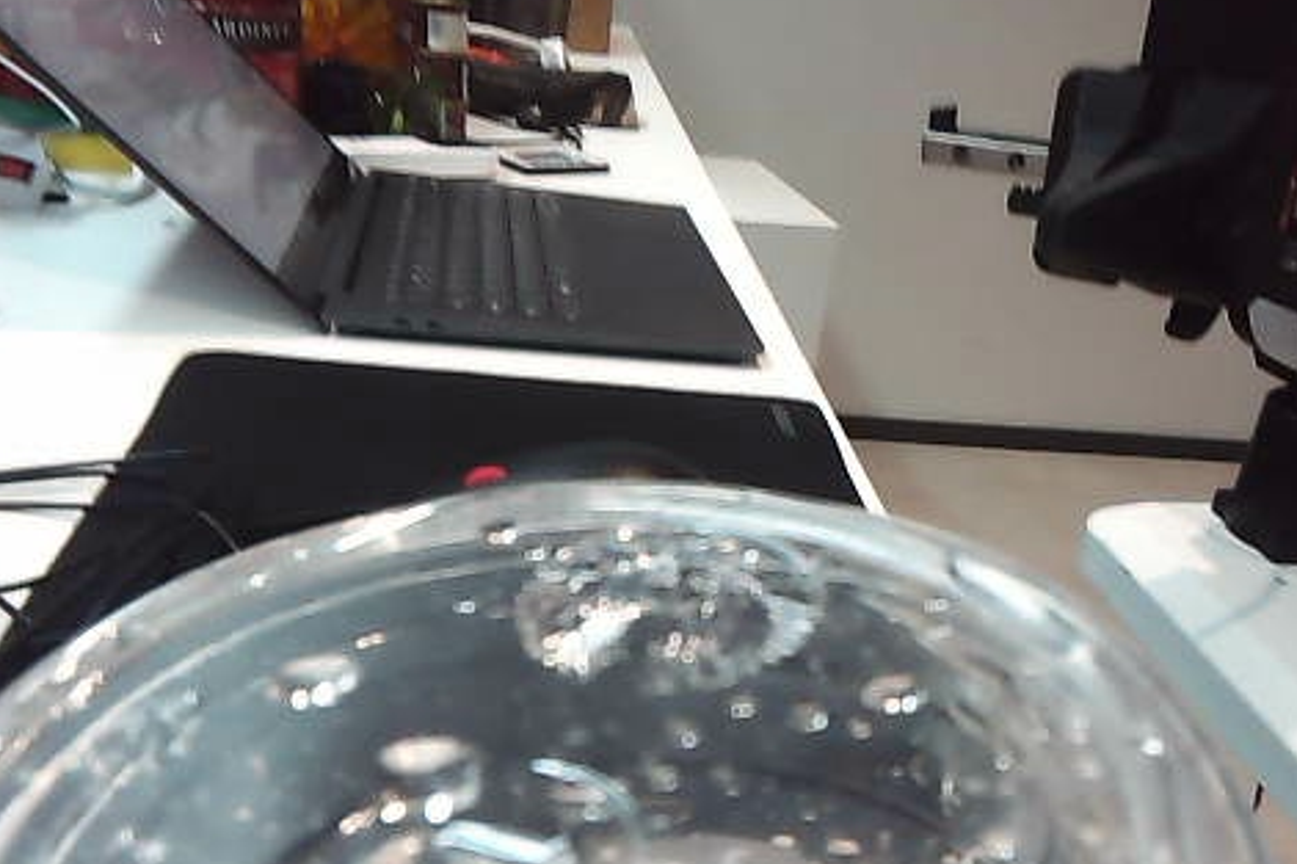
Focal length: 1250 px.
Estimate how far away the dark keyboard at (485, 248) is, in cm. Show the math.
Physical span ≈ 11.1 cm
Opposite edges: (375, 240), (573, 256)
Span in pixels = √((573 − 375)² + (256 − 240)²) = 199 px
Depth = focal length × physical span ÷ span in pixels = 1250 × 11.1 ÷ 199 = 69.7 cm
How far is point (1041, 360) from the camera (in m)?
2.414
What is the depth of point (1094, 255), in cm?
35.6
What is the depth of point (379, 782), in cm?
30.4
